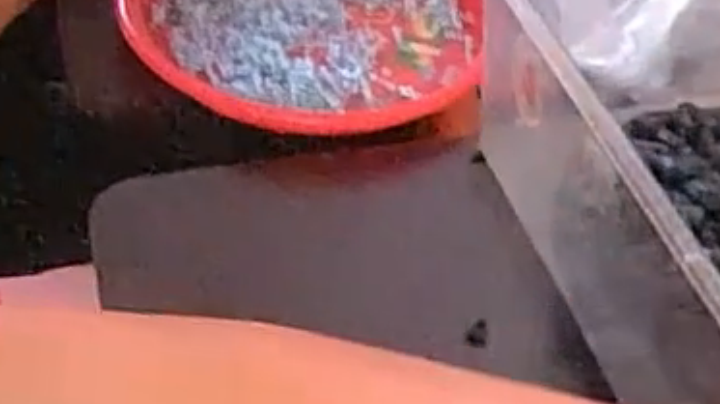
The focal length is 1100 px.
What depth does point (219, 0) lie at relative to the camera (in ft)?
2.278

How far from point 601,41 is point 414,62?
4.67 inches

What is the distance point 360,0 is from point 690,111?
223mm

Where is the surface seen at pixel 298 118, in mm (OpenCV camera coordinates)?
(-35, -47, 616)

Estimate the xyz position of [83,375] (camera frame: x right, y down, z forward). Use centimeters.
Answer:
(-8.0, 5.0, 32.6)

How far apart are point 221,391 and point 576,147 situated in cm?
31.9

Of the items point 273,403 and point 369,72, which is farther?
point 369,72

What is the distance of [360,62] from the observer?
2.190 feet

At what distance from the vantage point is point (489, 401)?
12.62 inches

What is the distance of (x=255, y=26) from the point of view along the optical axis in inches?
26.72

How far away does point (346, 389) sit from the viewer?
12.91 inches

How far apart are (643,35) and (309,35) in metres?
0.202

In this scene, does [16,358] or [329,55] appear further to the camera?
[329,55]

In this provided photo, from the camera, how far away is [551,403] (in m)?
0.319

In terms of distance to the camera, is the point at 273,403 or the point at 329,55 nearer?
the point at 273,403

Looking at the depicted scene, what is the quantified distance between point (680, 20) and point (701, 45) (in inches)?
1.30

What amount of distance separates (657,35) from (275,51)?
0.742 ft

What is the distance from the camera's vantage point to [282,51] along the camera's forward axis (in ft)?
2.162

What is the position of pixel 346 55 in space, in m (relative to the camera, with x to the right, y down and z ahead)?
(-0.008, -0.090, 0.668)

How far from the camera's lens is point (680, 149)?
0.623m

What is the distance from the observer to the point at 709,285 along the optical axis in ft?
1.279
